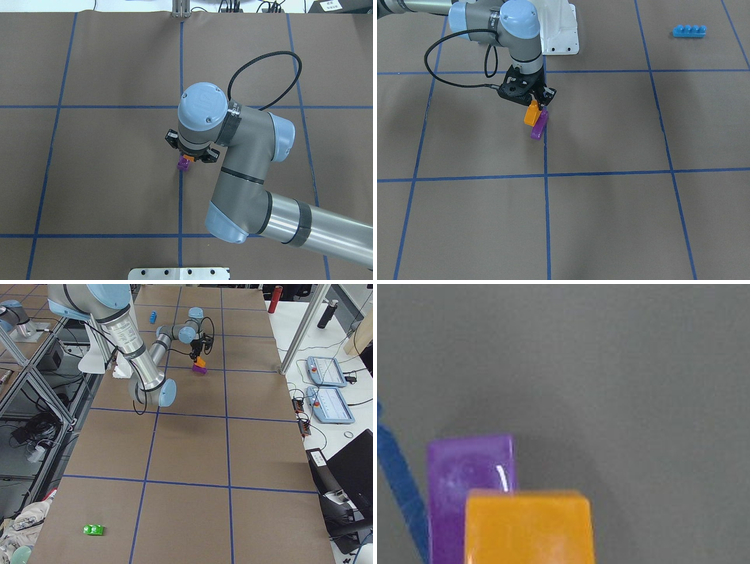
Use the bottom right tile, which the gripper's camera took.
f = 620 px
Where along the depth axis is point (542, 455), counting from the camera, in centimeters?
24.0 centimeters
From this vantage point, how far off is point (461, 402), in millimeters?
238 millimeters
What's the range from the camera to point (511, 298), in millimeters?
238 millimeters
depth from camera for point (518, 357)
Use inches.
9.4 inches
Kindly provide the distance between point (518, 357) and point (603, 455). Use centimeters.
4.9 centimeters
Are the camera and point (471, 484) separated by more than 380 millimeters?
no
